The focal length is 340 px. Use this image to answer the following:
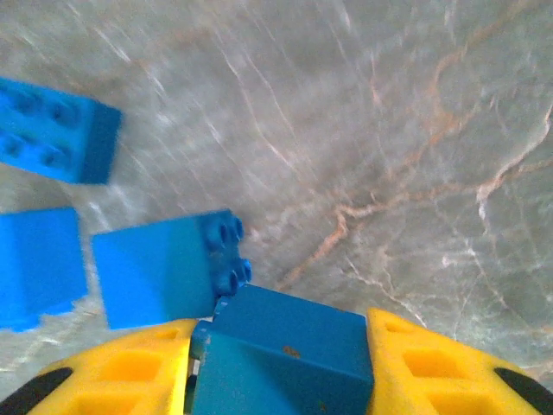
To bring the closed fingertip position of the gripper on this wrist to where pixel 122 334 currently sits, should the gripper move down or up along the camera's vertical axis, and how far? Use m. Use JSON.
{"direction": "down", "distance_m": 0.020}

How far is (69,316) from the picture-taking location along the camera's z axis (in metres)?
0.148

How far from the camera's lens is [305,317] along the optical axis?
0.287 ft

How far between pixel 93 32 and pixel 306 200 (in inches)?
4.44

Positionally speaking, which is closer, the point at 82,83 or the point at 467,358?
the point at 467,358

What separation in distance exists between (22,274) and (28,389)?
7.7 cm

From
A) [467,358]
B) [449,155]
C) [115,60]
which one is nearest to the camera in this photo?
[467,358]

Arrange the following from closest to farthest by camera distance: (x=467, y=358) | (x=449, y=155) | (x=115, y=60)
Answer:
1. (x=467, y=358)
2. (x=449, y=155)
3. (x=115, y=60)

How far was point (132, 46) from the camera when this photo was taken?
136 millimetres

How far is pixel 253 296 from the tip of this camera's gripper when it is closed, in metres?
0.012

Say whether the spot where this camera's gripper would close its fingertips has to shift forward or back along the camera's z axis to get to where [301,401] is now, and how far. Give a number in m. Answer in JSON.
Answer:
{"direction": "back", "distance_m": 0.024}

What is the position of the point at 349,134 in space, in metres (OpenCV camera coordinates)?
(0.025, -0.025, 0.122)

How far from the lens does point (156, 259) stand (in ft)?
0.344

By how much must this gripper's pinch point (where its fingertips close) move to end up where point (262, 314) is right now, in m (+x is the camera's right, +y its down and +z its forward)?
(-0.005, -0.007, -0.006)

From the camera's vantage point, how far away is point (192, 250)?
10.3 centimetres

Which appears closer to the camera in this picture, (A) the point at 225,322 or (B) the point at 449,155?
(A) the point at 225,322

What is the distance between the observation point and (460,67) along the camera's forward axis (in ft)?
0.374

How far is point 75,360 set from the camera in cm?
6.6

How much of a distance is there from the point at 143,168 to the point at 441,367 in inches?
4.83

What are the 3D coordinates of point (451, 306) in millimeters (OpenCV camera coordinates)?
(60, 36, 118)

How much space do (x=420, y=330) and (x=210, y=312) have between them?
5.9 centimetres

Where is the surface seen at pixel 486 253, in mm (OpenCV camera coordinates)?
(71, 17, 115)

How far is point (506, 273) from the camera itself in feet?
0.374

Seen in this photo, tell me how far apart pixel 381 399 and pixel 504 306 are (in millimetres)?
80

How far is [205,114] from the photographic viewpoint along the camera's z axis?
0.132 metres
